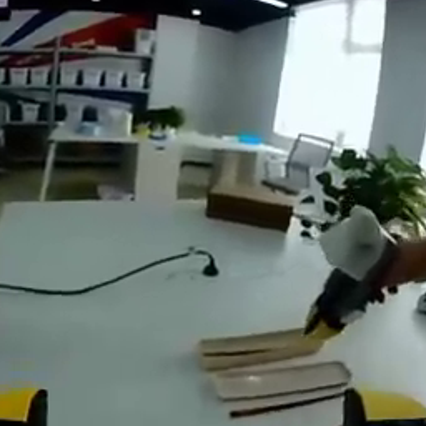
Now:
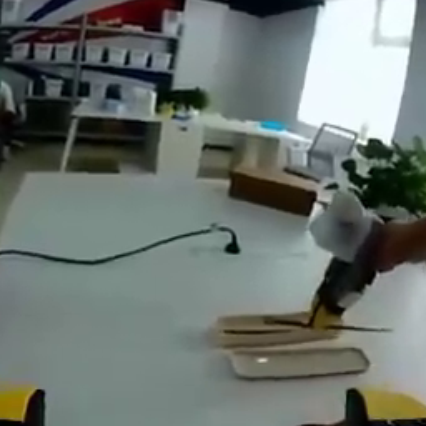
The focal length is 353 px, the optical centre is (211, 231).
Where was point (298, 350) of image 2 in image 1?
[280, 368]
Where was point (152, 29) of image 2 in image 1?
[125, 49]
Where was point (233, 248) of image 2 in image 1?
[212, 271]
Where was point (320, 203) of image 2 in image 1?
[297, 217]
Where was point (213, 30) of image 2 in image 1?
[186, 47]
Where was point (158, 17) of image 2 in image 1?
[131, 36]
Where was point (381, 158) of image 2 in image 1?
[356, 169]
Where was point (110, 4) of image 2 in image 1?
[83, 25]
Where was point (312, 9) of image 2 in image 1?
[283, 20]
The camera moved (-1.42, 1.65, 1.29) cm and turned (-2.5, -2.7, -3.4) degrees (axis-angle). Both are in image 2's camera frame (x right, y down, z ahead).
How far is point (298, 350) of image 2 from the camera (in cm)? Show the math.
In image 1: (280, 368)
Lens distortion: too large to triangulate
Depth: about 53.8 cm
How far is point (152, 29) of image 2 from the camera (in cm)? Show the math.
In image 1: (125, 49)
Lens distortion: too large to triangulate
Depth: about 522.3 cm
